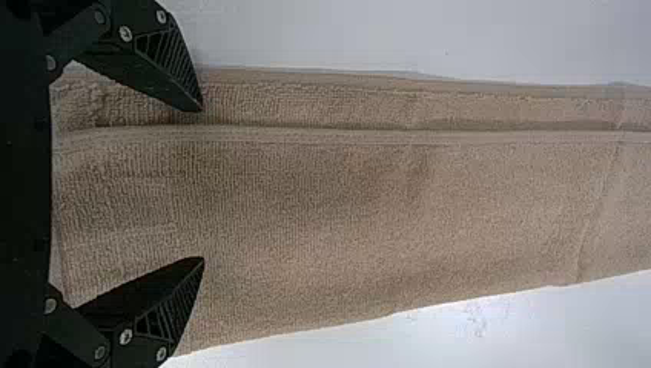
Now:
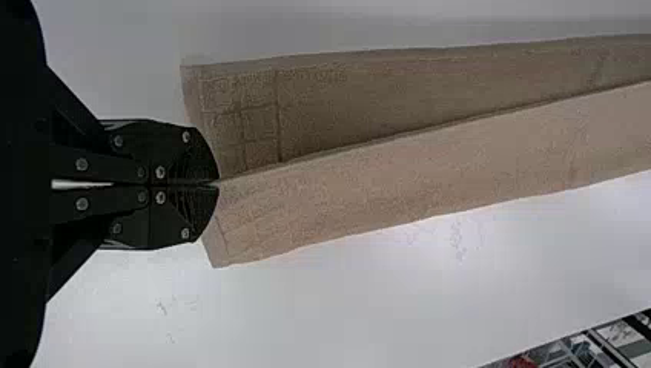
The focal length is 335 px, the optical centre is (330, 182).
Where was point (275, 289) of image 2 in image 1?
out of view
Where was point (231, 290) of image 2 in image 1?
out of view
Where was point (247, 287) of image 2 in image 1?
out of view
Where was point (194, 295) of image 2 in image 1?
out of view
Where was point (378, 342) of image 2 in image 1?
out of view
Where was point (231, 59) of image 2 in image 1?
hidden
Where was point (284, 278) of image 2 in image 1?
out of view
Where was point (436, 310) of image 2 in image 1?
out of view
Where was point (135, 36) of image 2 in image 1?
out of view
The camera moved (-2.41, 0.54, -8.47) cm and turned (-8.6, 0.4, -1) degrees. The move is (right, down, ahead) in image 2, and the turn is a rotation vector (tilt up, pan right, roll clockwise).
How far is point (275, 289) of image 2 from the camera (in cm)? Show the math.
Same point in image 1: out of view, so can't triangulate
Depth by eye ≈ 36.1 cm
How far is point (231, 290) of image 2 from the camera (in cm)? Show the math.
Same point in image 1: out of view, so can't triangulate
Depth by eye ≈ 34.4 cm
